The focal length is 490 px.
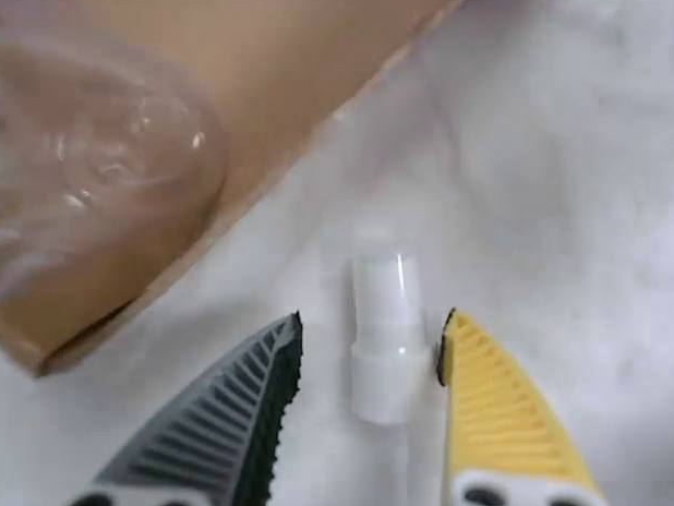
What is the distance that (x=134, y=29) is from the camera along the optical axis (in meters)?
0.134

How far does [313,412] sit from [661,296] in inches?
4.28

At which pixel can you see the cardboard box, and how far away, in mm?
(303,59), 135 mm

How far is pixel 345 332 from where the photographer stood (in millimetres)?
147

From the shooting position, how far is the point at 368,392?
0.437ft

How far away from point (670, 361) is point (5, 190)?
7.71 inches

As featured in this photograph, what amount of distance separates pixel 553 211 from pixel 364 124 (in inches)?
2.37

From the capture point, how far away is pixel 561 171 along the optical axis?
14.2 cm

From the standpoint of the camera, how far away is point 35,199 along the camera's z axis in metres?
0.135

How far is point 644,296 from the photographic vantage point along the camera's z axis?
0.475 ft

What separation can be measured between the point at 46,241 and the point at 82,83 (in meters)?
0.044

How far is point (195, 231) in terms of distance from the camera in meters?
0.140

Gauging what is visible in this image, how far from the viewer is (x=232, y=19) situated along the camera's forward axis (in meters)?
0.133

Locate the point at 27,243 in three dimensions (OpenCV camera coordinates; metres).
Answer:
(-0.085, -0.003, 0.137)

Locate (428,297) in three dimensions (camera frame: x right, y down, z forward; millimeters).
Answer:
(27, 13, 146)
